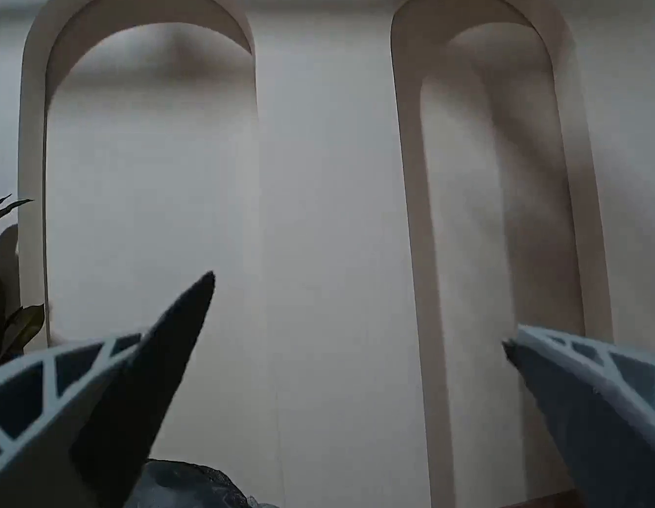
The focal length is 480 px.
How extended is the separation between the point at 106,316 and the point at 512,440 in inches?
63.30

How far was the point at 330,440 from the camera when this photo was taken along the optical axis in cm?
161.0

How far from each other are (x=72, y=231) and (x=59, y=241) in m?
0.06

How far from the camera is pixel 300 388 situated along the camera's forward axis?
5.240 ft

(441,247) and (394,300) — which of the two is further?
(441,247)

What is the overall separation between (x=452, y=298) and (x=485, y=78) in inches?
36.32

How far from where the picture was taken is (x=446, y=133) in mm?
1860

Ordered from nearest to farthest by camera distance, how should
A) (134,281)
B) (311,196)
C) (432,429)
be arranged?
1. (311,196)
2. (134,281)
3. (432,429)

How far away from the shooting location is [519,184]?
1892mm

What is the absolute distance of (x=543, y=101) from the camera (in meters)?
1.91

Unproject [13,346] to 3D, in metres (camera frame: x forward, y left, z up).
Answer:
(1.438, 0.970, -0.297)

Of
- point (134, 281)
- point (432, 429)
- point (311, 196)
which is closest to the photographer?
point (311, 196)

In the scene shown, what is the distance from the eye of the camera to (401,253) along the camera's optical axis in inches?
64.46

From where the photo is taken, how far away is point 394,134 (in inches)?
64.36

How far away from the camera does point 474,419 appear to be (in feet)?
6.09

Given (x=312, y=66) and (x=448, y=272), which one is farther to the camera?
(x=448, y=272)

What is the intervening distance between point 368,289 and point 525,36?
131.8 cm

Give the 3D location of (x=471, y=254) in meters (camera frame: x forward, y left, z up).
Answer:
(1.863, -0.567, -0.014)

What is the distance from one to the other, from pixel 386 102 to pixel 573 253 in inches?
40.11

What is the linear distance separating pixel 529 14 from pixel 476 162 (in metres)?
0.72

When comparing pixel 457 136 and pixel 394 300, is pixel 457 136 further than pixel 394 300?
Yes

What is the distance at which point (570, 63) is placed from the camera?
5.822 feet

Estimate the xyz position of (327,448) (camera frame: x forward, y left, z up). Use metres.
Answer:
(1.609, 0.004, -0.646)
